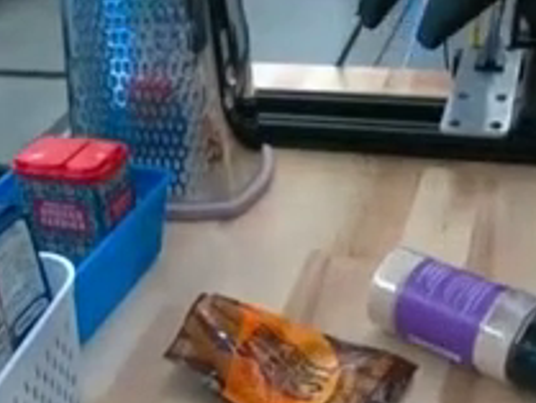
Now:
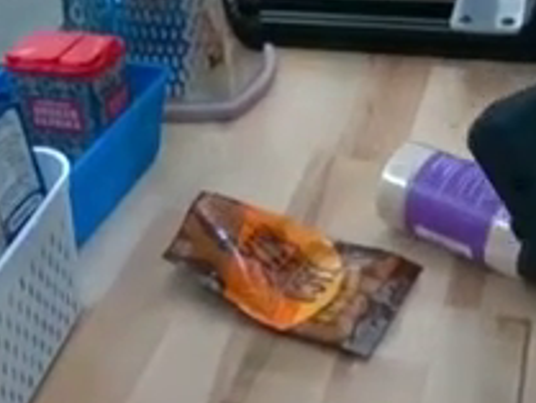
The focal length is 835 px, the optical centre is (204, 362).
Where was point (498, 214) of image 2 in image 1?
[485, 319]
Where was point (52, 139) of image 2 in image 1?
[58, 240]
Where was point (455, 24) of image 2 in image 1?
[444, 127]
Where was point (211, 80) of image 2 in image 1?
[211, 180]
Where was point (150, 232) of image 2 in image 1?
[151, 330]
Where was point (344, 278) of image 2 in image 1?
[341, 377]
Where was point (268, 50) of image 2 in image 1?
[265, 150]
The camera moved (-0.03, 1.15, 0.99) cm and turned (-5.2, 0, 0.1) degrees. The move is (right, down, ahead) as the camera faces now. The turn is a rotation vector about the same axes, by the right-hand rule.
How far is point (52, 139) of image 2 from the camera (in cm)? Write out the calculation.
Match in image 1: (58, 240)
Lens distortion: small
Corrected for the turn = (58, 240) rotated by (5.2, 0, -0.1) degrees = (55, 162)
Parallax in y = 162 - 139 = 23 px
Pixels from centre = 162 - 362 = -200 px
Depth = (focal length × move down - pixels from centre × move ahead) / parallax = (835 × 1.15 - (-200) × 0.99) / 23 = (960.25 - (-198)) / 23 = 1158.25 / 23 = 50.4 cm
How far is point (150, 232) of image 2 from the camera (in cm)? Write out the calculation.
Match in image 1: (151, 330)
Lens distortion: small
Corrected for the turn = (151, 330) rotated by (5.2, 0, -0.1) degrees = (150, 254)
Parallax in y = 254 - 232 = 22 px
Pixels from centre = 254 - 362 = -108 px
Depth = (focal length × move down - pixels from centre × move ahead) / parallax = (835 × 1.15 - (-108) × 0.99) / 22 = (960.25 - (-106.92)) / 22 = 1067.17 / 22 = 48.5 cm
